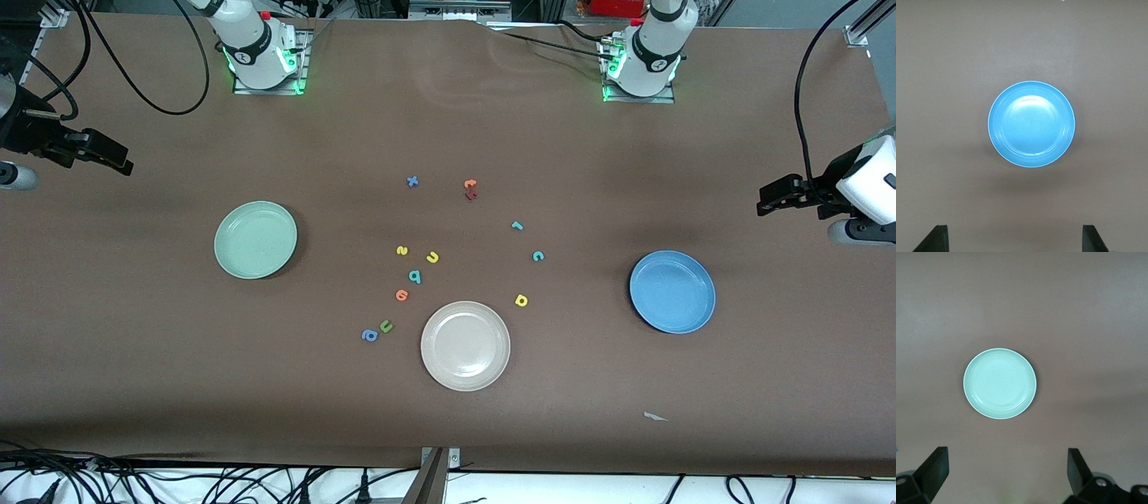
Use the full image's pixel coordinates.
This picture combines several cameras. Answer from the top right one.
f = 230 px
forward distance from fingertips along the gripper's pointing direction to the blue plate near (1031, 123): 38.3 centimeters.
the blue plate near (1031, 123) side relative to gripper (left/right): Right.
